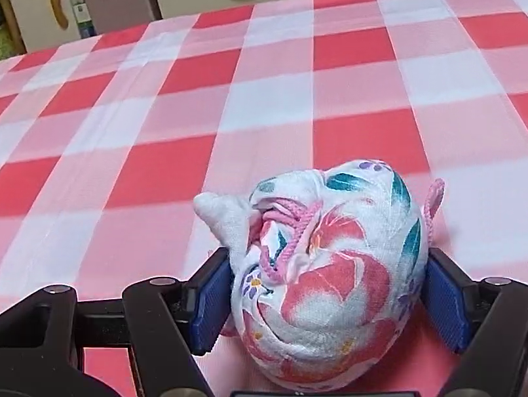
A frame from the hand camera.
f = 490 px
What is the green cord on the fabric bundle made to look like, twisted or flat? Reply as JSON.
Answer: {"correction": "The cord is pink, not green", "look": "twisted"}
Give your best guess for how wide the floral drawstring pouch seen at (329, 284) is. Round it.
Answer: Approximately 0.05m
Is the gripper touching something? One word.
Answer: Yes
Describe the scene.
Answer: A black gripper with blue pads holds a bunched white fabric pouch with a floral print and pink cord. Beneath it is a red, pink and white checked tablecloth. A few partly visible objects are in the background at the top left.
